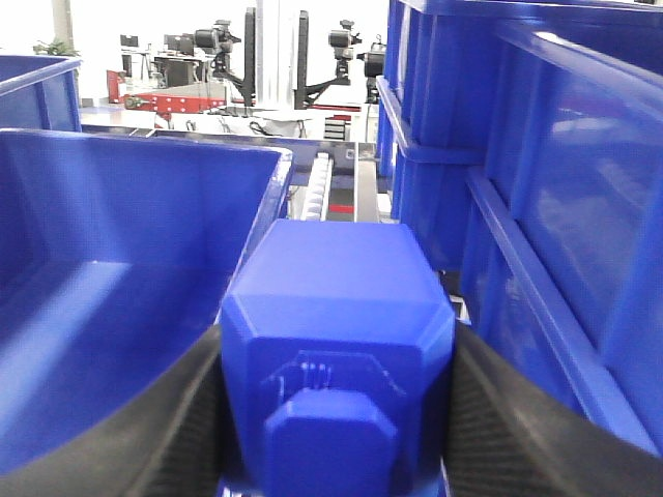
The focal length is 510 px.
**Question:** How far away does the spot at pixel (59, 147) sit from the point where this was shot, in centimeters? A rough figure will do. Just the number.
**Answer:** 60

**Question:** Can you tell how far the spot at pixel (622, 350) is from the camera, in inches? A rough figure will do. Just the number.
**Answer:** 12

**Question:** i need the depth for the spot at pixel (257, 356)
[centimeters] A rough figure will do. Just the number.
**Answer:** 9

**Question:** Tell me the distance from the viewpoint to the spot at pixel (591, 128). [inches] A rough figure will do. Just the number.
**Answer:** 14

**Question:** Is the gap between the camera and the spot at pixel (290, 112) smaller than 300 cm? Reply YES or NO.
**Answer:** YES.

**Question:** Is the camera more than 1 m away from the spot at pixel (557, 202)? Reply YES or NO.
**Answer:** NO.

